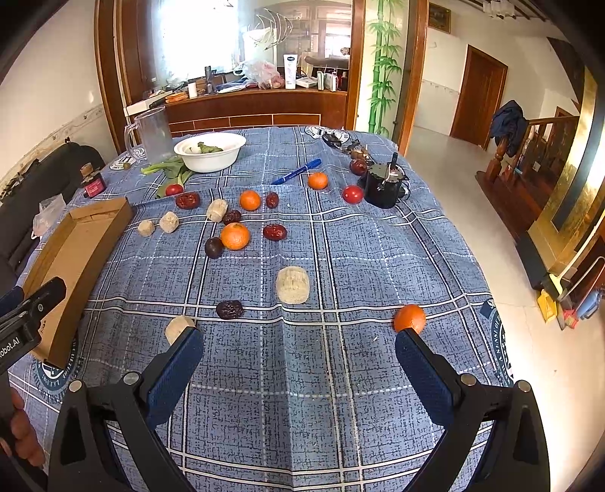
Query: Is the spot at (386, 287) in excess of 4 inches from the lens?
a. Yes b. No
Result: a.
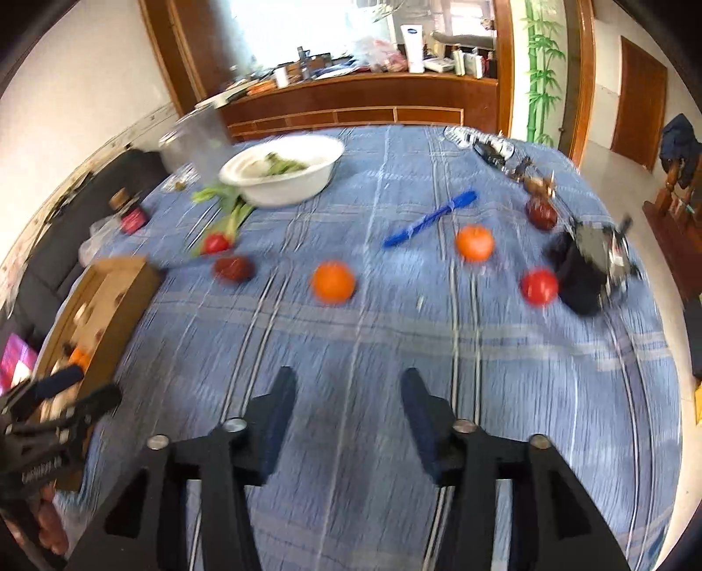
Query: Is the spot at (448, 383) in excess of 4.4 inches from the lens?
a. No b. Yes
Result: b.
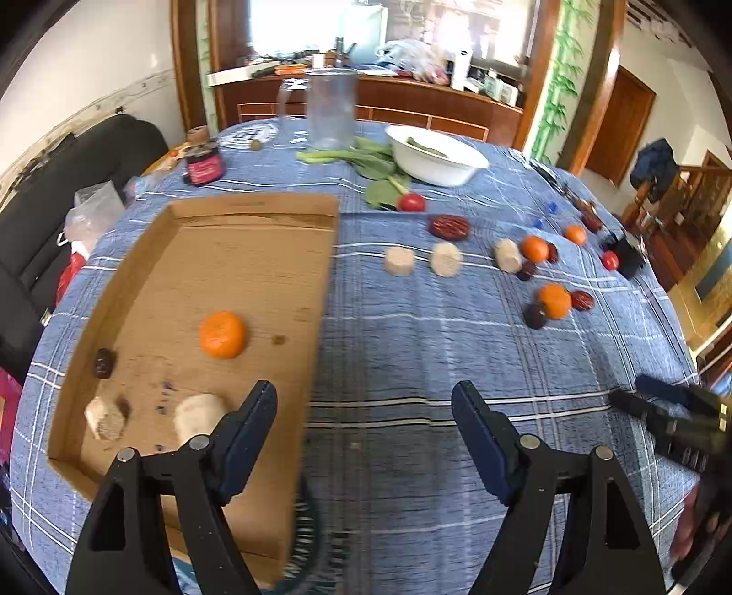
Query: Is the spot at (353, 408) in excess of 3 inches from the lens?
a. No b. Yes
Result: b.
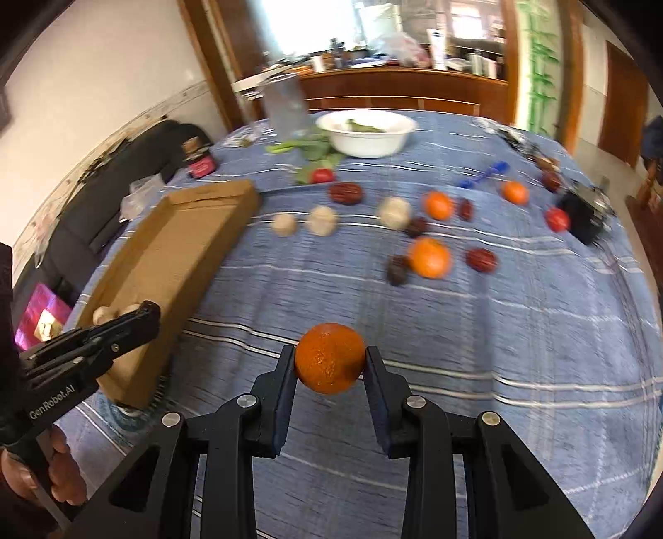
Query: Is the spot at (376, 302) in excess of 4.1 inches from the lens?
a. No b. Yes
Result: b.
